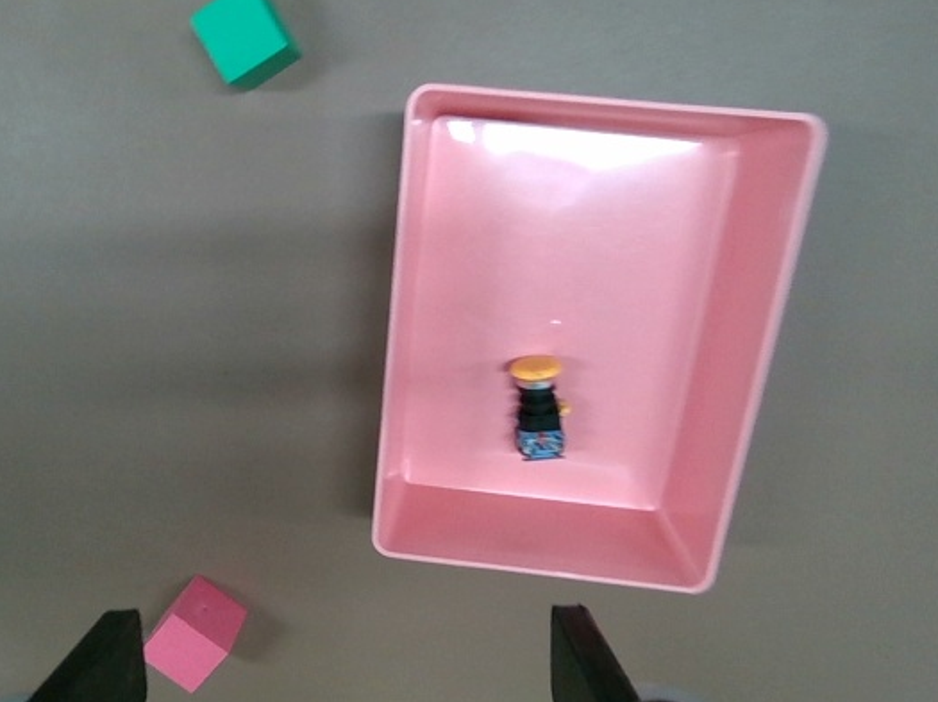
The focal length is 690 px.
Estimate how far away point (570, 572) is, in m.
0.495
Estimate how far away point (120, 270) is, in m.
0.561
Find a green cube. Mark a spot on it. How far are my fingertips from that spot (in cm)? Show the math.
Where the fingertips would meet: at (348, 617), depth ~ 16.4 cm
Green cube: at (243, 36), depth ~ 45.6 cm
Forward = object depth - fingertip depth = 45.6 - 16.4 = 29.2 cm
Right of the fingertips ~ -8.8 cm
Down from the fingertips ~ -27.8 cm
Distance = sqrt(forward**2 + right**2 + down**2) = sqrt(29.2**2 + (-8.8)**2 + (-27.8)**2) = 41.3 cm
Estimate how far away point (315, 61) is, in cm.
50.0
